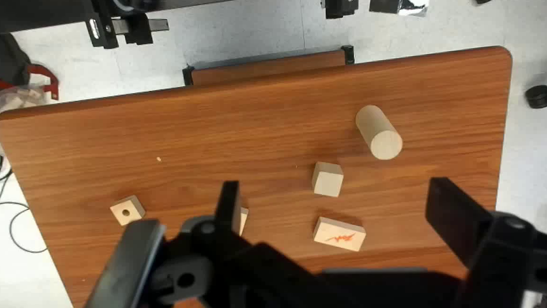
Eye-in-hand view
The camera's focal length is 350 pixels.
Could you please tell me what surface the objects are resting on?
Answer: A brown wood-grain tabletop.
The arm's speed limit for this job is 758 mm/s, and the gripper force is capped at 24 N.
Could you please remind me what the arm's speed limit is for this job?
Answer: The arm's speed limit for this job is 758 mm/s.
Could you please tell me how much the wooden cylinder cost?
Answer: Sorry, the photo can't show its price.
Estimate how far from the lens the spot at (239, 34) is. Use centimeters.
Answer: ~106.5 centimetres.
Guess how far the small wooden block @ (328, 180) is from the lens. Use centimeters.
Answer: ~40.1 centimetres.
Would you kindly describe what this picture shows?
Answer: The picture looks down past a black gripper at several pale wooden pieces, including a cylinder and some blocks, spread out on a brown wood-grain surface above a light floor.
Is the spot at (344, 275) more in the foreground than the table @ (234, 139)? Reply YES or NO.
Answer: YES.
